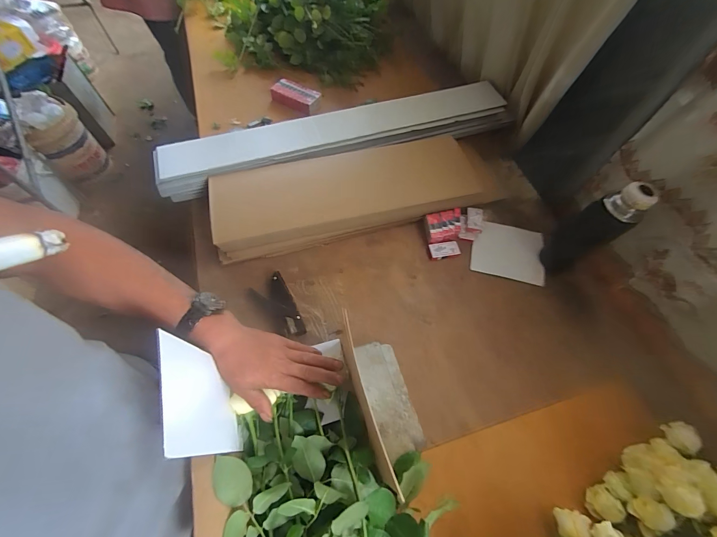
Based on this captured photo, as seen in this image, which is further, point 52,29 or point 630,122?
point 52,29

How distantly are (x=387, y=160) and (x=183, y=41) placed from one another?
105.3cm

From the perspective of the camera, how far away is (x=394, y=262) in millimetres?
741

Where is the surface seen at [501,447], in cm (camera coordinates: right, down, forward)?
(25.8, 32.2, 56.3)

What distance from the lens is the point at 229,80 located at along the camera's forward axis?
3.340ft

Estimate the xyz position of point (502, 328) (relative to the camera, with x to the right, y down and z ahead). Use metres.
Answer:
(0.315, 0.130, 0.681)

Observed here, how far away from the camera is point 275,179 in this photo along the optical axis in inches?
30.18

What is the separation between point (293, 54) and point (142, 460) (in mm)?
1145

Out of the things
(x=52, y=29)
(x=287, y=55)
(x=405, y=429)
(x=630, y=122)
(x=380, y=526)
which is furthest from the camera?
(x=52, y=29)

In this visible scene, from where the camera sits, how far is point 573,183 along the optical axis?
0.796 m

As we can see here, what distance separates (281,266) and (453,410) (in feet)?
1.569

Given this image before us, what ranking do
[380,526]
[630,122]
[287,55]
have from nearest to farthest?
[380,526]
[630,122]
[287,55]

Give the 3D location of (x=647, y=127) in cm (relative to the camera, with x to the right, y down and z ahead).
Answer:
(56.8, -27.7, 61.3)

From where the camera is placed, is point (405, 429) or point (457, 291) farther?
point (457, 291)

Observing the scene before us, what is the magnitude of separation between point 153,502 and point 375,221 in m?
0.603

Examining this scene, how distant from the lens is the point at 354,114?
2.781 feet

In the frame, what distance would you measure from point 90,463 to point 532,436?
64.1 centimetres

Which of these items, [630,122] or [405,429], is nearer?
[405,429]

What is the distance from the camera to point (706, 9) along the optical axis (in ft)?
1.649

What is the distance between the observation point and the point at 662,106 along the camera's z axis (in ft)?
1.922

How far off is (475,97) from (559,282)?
1.930ft

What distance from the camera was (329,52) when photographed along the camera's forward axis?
101.1 centimetres

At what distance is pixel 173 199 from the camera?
0.780 meters
